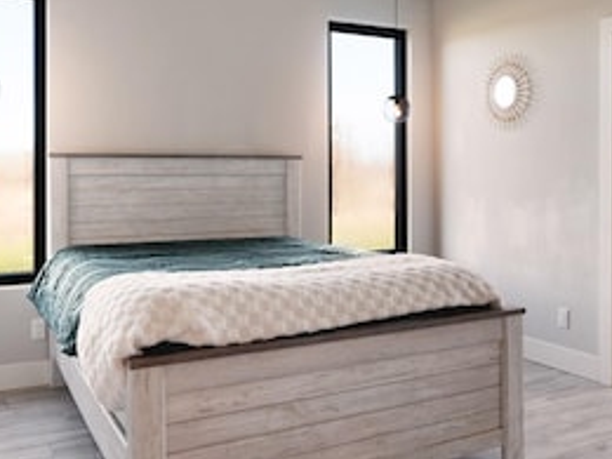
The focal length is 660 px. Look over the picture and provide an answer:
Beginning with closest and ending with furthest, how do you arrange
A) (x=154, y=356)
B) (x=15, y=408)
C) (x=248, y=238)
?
(x=154, y=356) < (x=15, y=408) < (x=248, y=238)

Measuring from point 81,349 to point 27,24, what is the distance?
100 inches

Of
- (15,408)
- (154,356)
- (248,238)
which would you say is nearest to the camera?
(154,356)

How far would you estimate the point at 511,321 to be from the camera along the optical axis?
2.89 meters

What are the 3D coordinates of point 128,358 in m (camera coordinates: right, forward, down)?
(-0.57, 2.24, 0.41)

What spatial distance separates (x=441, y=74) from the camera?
5.38m

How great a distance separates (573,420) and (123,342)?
246 cm

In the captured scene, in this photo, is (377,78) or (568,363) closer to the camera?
(568,363)

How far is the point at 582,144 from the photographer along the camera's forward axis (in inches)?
162

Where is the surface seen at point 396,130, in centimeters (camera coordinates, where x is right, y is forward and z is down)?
(77, 544, -84)

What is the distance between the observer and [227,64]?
15.3ft

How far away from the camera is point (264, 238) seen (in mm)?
4668

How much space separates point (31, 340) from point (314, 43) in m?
2.82

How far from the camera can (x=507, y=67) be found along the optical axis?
4662 millimetres

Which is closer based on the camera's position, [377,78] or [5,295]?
[5,295]

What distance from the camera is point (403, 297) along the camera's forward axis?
8.87 ft

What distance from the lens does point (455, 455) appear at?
2.83 m

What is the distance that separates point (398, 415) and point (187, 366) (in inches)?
36.1

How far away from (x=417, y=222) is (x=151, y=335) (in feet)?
11.8

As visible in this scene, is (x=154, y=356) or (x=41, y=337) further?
(x=41, y=337)

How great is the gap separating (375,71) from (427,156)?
0.84 m

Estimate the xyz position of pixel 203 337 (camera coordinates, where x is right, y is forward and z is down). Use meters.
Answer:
(-0.34, 2.33, 0.36)

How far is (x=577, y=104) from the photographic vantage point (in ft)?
13.6
